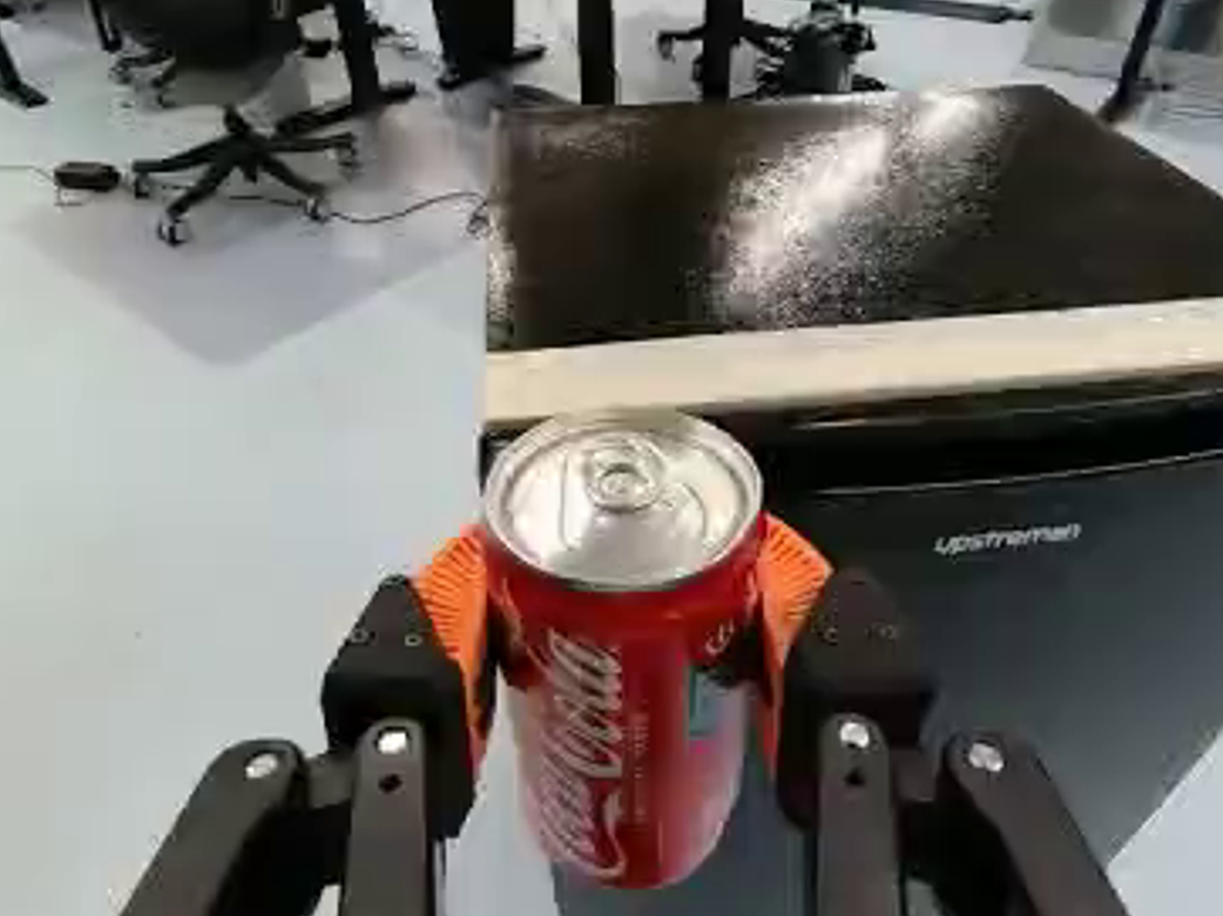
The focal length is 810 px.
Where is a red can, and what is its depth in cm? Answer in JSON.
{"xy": [613, 728], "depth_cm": 16.0}
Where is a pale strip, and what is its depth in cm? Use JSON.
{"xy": [937, 359], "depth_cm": 37.7}
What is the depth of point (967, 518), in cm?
36.1
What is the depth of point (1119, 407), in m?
0.358
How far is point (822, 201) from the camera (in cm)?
51.2
